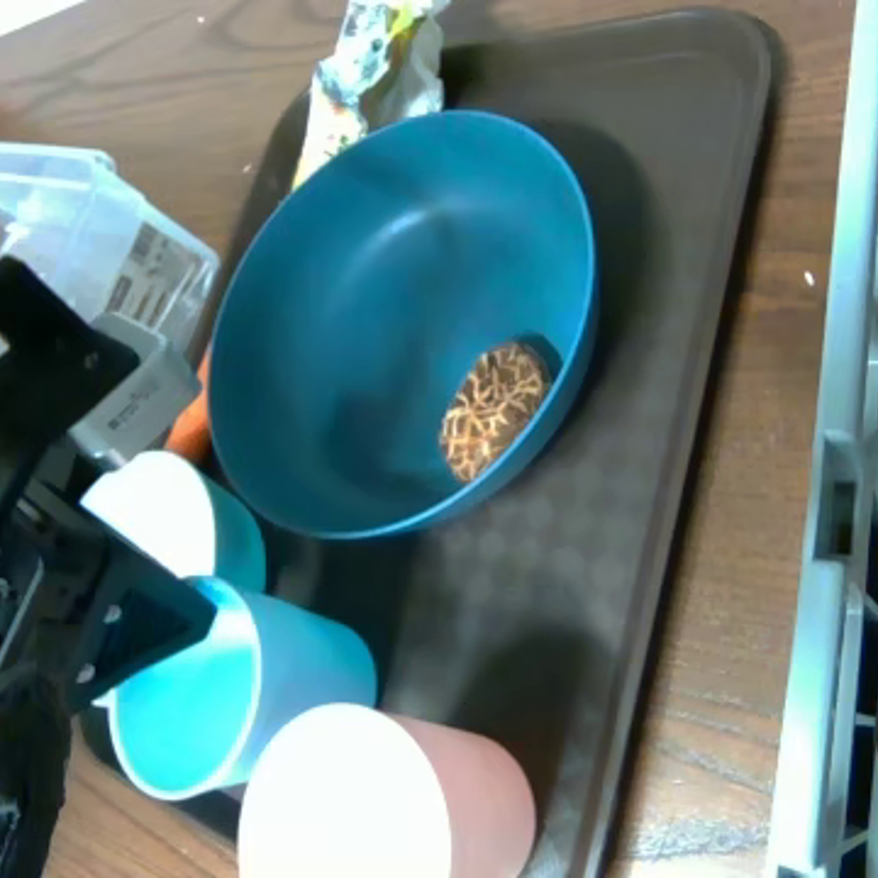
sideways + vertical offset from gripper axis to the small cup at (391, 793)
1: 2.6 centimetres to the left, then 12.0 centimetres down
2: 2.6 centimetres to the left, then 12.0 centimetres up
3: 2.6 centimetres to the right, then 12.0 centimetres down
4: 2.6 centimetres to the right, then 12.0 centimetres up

1: 2.6 centimetres to the left, then 12.0 centimetres down

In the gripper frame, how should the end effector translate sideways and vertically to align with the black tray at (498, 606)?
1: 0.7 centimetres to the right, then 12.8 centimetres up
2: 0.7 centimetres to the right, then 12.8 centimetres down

2: 0.7 centimetres to the right, then 12.8 centimetres down

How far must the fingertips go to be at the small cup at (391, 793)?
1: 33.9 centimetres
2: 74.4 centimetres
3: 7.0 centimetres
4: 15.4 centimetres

4: 15.4 centimetres

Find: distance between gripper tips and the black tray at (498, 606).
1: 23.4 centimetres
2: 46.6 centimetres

1: 23.4 centimetres

